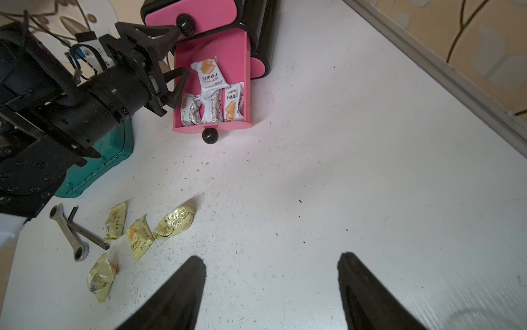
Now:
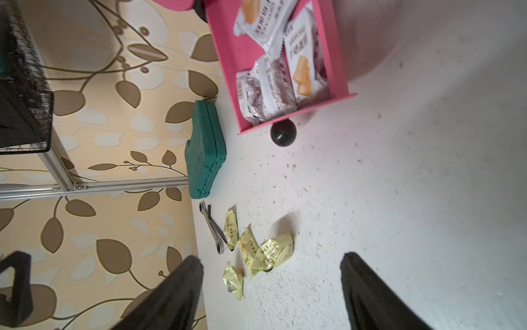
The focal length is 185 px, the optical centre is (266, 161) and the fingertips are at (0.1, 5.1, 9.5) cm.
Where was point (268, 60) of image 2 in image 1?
[214, 95]
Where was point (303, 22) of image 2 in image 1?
[237, 88]
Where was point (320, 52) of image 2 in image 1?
[242, 103]
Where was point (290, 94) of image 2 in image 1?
[220, 116]
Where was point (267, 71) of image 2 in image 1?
[211, 100]
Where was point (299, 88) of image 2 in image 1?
[227, 114]
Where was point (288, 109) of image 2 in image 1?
[218, 122]
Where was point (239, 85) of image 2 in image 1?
[185, 100]
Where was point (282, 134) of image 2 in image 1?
[210, 135]
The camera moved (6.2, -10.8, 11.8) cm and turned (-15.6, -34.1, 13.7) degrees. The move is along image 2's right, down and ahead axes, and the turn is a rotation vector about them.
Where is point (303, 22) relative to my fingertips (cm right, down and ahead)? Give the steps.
Match in image 1: (237, 88)
Lens distortion: small, but non-square pixels can throw off triangulation
Depth ≈ 14.8 cm
Right of the camera ≈ 3.0 cm
Down from the camera ≈ -10.4 cm
Offset = (right, down, depth) - fingertips = (3.0, -10.4, 14.8) - (0.1, 5.1, 9.5) = (2.9, -15.5, 5.3) cm
Between the fingers? no
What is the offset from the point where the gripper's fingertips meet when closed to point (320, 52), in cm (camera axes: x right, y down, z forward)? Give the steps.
Match in image 1: (242, 103)
Lens distortion: small, but non-square pixels can throw off triangulation
Depth ≈ 14.3 cm
Right of the camera ≈ 4.2 cm
Down from the camera ≈ -7.9 cm
Offset = (right, down, depth) - fingertips = (4.2, -7.9, 14.3) - (0.1, 5.1, 9.5) = (4.1, -13.0, 4.8) cm
Between the fingers? no
